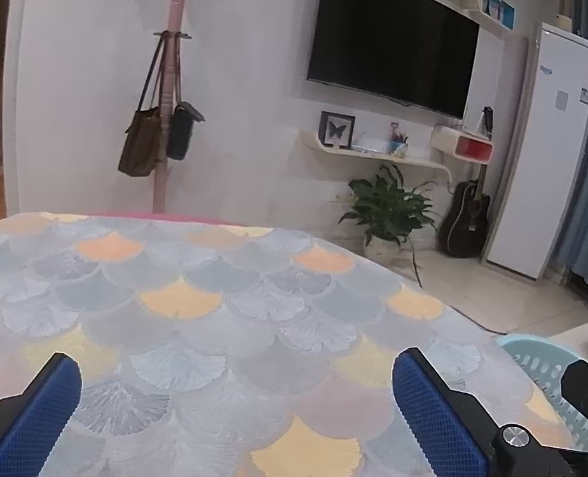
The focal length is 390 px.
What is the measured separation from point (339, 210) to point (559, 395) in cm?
172.0

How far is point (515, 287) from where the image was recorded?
7.460ft

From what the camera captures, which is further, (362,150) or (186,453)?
(362,150)

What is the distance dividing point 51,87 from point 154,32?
49.1cm

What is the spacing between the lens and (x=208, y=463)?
0.16 m

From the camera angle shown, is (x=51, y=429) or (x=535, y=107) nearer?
(x=51, y=429)

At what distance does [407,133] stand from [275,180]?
827 mm

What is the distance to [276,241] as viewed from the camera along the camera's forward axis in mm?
383

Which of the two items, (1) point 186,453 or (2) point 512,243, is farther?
(2) point 512,243

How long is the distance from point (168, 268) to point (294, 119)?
63.70 inches

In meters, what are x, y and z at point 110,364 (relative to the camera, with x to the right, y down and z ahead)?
(-0.103, 0.073, 0.198)

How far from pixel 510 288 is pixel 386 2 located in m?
1.83

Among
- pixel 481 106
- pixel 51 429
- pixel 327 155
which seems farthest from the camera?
pixel 481 106

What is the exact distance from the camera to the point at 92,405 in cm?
16.8

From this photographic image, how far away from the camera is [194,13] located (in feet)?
4.66

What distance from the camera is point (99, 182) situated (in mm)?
1563

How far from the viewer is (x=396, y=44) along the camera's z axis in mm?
1775

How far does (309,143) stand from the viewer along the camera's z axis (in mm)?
1855

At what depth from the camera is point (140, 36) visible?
4.498 ft

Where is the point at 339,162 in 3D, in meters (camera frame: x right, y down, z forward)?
(0.239, -0.394, 2.001)

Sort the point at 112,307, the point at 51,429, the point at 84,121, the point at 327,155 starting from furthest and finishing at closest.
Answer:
the point at 327,155, the point at 84,121, the point at 112,307, the point at 51,429

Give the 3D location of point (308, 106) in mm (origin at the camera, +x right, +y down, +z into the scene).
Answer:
(82, -632, 1806)

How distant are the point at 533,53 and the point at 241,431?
2869 mm
